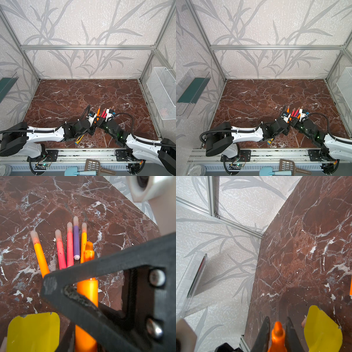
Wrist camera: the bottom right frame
camera-to-uncapped orange pen @ (277, 337) distance: 7.8 centimetres
